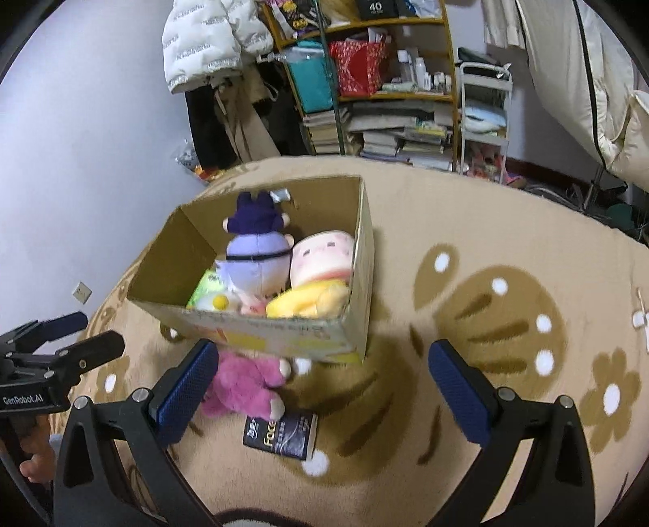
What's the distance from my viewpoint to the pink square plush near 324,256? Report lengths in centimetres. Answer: Its depth is about 24 centimetres.
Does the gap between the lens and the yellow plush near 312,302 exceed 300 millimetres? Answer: No.
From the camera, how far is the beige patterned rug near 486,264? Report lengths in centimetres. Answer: 25 centimetres, roughly.
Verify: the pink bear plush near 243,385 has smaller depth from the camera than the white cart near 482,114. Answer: Yes.
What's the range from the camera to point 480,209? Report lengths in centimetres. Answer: That's 31 centimetres.
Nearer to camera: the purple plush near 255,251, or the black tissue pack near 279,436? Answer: The black tissue pack is closer.
